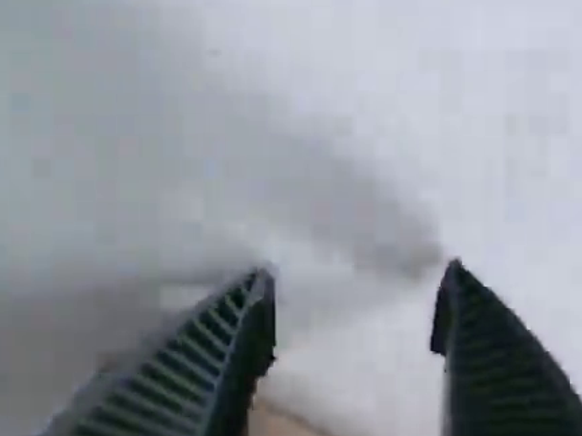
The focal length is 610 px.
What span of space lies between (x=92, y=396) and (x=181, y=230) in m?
0.035

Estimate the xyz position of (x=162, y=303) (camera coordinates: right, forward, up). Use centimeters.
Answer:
(-2.7, 12.9, -1.8)

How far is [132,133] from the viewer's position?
0.337 feet

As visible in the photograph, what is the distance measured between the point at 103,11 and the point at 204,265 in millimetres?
54

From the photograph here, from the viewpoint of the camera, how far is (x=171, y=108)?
0.329 ft

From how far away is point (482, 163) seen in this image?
0.114 m

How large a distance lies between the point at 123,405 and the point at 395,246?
0.061 metres

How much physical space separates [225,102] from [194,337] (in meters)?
0.040

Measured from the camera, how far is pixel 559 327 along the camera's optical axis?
0.488 feet

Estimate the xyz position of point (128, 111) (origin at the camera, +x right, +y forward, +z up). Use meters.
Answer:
(-0.027, 0.100, 0.018)

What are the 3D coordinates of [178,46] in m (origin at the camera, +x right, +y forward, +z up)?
(-0.017, 0.093, 0.027)

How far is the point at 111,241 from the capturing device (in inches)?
4.60

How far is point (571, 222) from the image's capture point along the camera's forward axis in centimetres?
12.6

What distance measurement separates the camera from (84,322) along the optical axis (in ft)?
0.426

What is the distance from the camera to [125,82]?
0.097 meters

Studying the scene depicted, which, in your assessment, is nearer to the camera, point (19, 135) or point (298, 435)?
point (19, 135)

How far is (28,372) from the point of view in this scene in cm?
13.8

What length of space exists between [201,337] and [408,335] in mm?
58

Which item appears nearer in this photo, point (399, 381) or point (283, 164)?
point (283, 164)
